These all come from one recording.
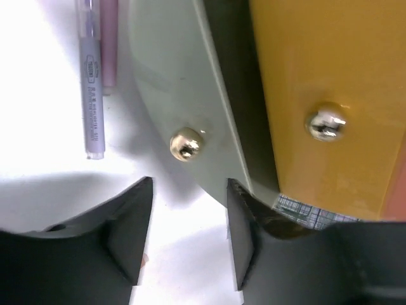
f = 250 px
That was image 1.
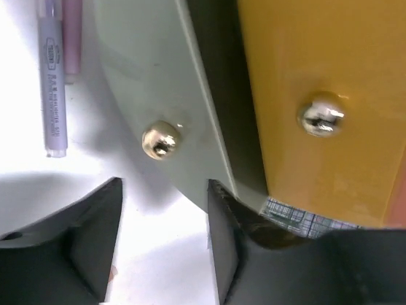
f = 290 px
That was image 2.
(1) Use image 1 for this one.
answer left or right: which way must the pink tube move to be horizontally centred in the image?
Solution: Right.
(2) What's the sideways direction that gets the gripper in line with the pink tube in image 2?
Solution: Left.
